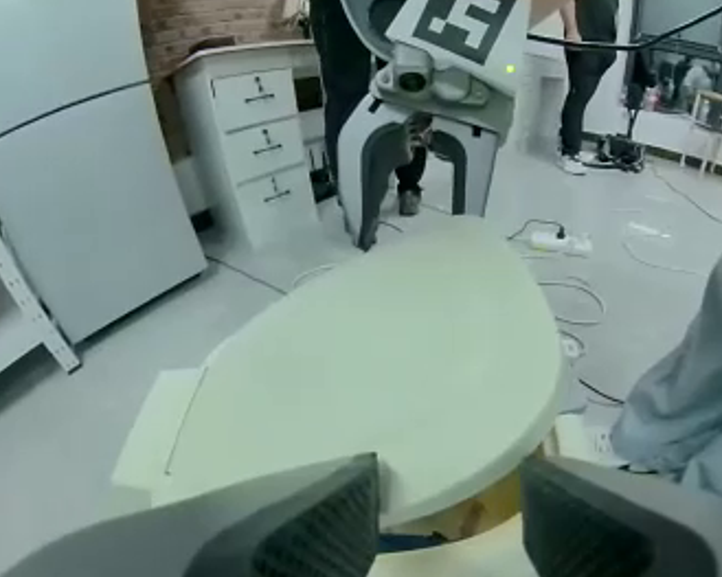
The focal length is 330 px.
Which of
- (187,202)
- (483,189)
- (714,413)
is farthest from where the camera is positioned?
(187,202)

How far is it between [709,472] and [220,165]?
1.53 meters

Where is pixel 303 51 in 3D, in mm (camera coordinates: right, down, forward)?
(-255, -891, 1135)

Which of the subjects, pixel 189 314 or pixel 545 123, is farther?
pixel 545 123

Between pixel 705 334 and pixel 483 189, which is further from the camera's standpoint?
pixel 705 334

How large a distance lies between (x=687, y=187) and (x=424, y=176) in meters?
1.78

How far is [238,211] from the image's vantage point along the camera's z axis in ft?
4.20

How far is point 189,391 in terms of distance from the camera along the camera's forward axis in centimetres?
23.3

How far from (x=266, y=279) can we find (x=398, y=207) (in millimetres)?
680

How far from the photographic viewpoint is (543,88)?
2.08 metres

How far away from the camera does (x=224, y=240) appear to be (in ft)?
4.88

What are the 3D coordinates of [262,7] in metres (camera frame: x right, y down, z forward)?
(-0.571, -1.395, 1.414)

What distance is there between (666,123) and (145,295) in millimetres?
3807

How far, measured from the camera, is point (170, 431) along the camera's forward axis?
20.7 centimetres

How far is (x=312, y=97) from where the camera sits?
1.68m

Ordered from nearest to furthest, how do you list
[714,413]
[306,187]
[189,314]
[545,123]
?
[714,413]
[189,314]
[306,187]
[545,123]

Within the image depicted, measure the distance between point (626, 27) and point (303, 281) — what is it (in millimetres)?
3521

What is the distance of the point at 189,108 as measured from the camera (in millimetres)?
1236

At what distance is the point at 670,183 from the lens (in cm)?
151.4

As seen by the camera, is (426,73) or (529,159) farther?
(529,159)

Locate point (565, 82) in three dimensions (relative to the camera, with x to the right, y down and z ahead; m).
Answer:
(1.624, -1.794, 2.175)

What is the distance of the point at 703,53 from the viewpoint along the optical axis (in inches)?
62.49

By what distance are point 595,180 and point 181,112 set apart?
7.190ft
